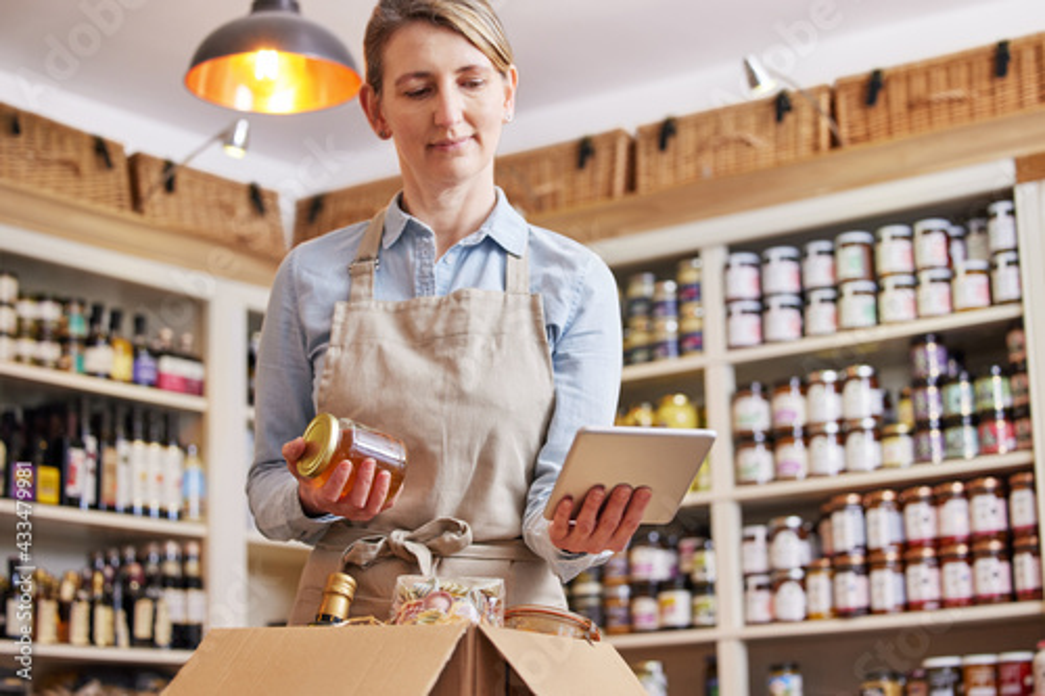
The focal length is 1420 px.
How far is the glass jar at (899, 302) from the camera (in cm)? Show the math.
Edge pixels: (897, 274), (897, 322)
Actual span ~ 12.3 cm
Span in pixels = 322 - 274 = 48 px
Depth = focal length * actual span / span in pixels = 1420 * 12.3 / 48 = 363.9 cm
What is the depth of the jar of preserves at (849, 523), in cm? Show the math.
Edge pixels: (845, 494), (849, 552)
Actual span ~ 14.7 cm
Span in pixels = sqrt((849 - 845)**2 + (552 - 494)**2) = 58 px
Depth = focal length * actual span / span in pixels = 1420 * 14.7 / 58 = 359.9 cm
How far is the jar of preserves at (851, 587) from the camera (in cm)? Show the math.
Edge pixels: (848, 552), (851, 616)
Actual span ~ 16.2 cm
Span in pixels = sqrt((851 - 848)**2 + (616 - 552)**2) = 64 px
Depth = focal length * actual span / span in pixels = 1420 * 16.2 / 64 = 359.4 cm
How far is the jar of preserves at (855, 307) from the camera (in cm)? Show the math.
Edge pixels: (857, 280), (857, 328)
Actual span ~ 12.7 cm
Span in pixels = 328 - 280 = 48 px
Depth = focal length * actual span / span in pixels = 1420 * 12.7 / 48 = 375.7 cm
